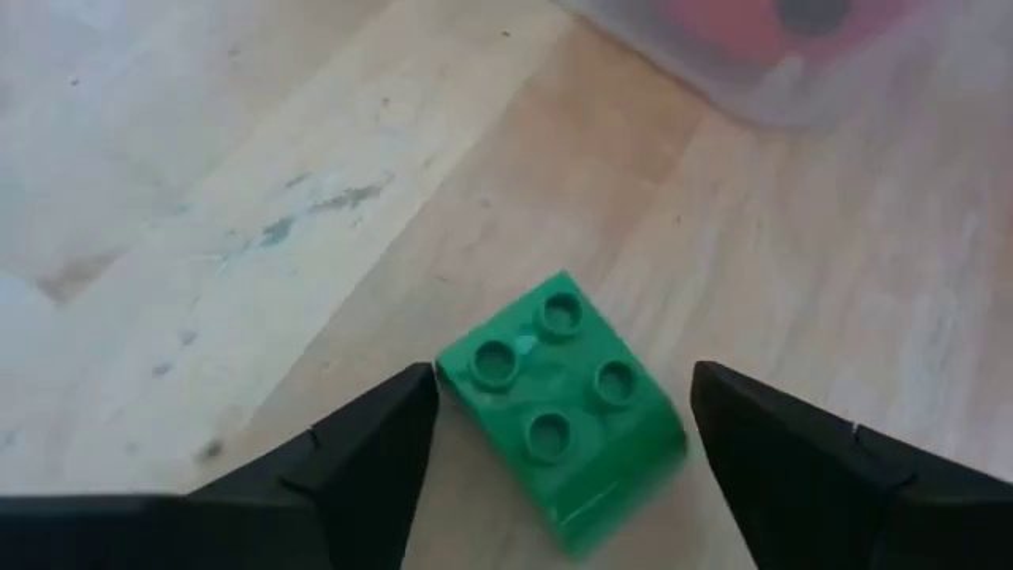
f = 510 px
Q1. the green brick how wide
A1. Somewhere near 1.2 inches.

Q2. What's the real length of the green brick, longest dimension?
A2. Best guess, 1.8 inches.

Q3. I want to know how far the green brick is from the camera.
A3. Estimated at 3.6 inches.

